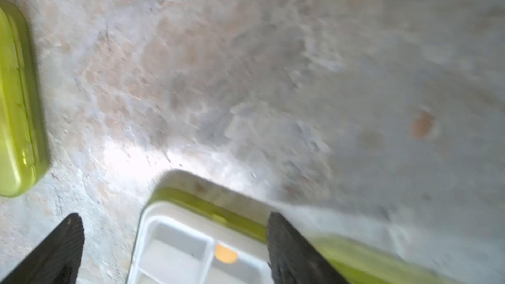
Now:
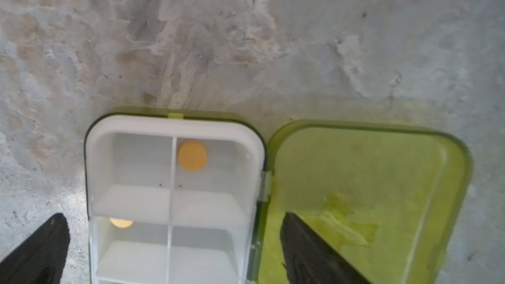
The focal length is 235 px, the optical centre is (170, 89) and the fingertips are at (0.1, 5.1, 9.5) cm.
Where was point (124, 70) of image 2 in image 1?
[185, 162]
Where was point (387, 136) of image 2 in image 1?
out of view
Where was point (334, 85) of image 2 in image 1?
[375, 241]
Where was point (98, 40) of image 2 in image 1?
[170, 133]
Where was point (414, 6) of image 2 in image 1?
[486, 208]
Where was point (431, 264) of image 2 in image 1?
out of view
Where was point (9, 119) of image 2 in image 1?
[87, 163]
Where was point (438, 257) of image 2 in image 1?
out of view
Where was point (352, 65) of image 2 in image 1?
[400, 233]
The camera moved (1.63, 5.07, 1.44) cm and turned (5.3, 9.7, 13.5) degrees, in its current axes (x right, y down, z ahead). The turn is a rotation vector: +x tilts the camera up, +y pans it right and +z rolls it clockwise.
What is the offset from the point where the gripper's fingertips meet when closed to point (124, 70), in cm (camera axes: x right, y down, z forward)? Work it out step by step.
In image 1: (185, 162)
Lens distortion: small
Without the rotation = (185, 162) rotated by (-5.3, -9.7, -13.5) degrees = (165, 185)
Parallax in y = 185 - 70 = 115 px
Pixels from centre = 185 - 89 = 96 px
Depth = (focal length * move down - pixels from centre * move ahead) / parallax = (235 * 5.07 - 96 * 1.44) / 115 = (1191.45 - 138.24) / 115 = 1053.21 / 115 = 9.2 cm
Right of the camera = (x - centre x) * depth / focal length = (124 - 170) * 9.2 / 235 = -1.8 cm
Down from the camera = (y - centre y) * depth / focal length = (70 - 89) * 9.2 / 235 = -0.7 cm
Offset = (right, down, depth) - fingertips = (-1.8, -0.7, 9.2) - (0.1, 5.1, 9.5) = (-1.9, -5.8, -0.3) cm
Would the fingertips close on that exact spot? no
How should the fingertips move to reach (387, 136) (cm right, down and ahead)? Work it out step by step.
In image 1: out of view, so can't triangulate
Depth: about 9.5 cm
Right of the camera = (x - centre x) * depth / focal length = (387 - 170) * 9.5 / 235 = 8.8 cm
Down from the camera = (y - centre y) * depth / focal length = (136 - 89) * 9.5 / 235 = 1.9 cm
Offset = (right, down, depth) - fingertips = (8.8, 1.9, 9.5) - (0.1, 5.1, 9.5) = (8.7, -3.2, 0.0) cm
Would the fingertips close on that exact spot? no
